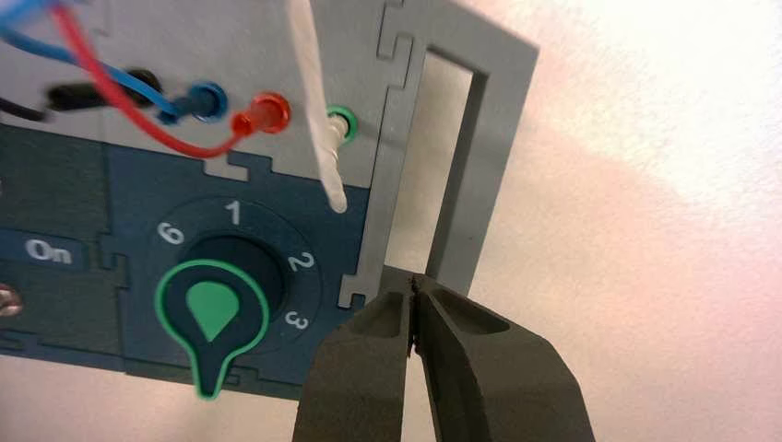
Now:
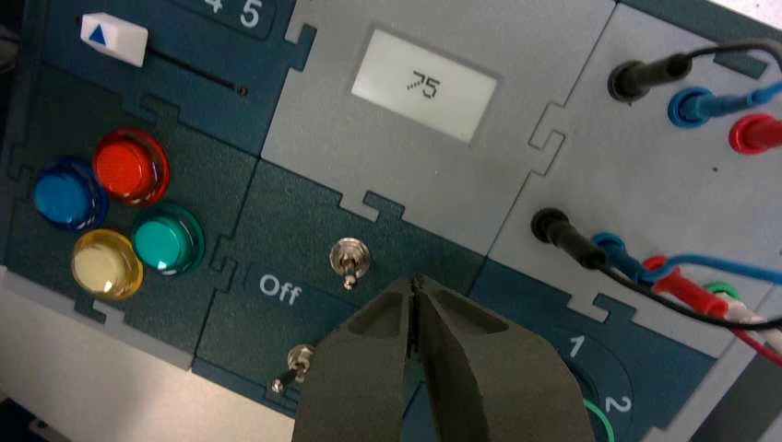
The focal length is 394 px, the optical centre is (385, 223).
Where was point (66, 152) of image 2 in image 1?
out of view
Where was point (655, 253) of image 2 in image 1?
[260, 90]
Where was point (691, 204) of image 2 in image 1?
[269, 24]
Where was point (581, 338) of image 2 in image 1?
[235, 203]
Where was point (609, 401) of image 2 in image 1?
[291, 260]
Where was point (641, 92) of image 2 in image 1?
out of view
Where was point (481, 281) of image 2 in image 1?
[112, 169]
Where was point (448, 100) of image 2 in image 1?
out of view
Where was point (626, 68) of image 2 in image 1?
out of view
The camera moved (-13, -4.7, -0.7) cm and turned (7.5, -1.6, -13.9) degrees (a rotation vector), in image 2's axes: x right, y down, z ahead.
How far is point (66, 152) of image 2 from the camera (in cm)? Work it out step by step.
Same point in image 1: out of view, so can't triangulate
Depth by eye ≈ 16.6 cm
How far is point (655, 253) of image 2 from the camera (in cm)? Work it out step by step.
Same point in image 1: (260, 90)
Lens distortion: small
Corrected for the turn = (260, 90) rotated by (-7.5, 1.6, 13.9) degrees = (304, 122)
Disparity in x = 304 - 655 = -351 px
Pixels from centre = 304 - 385 = -81 px
Depth = (focal length × move right - pixels from centre × move ahead) / disparity = (394 × (-13) - (-81) × (-0.7)) / (-351) = (-5122 - 56.7) / (-351) = -5178.7 / (-351) = 14.8 cm
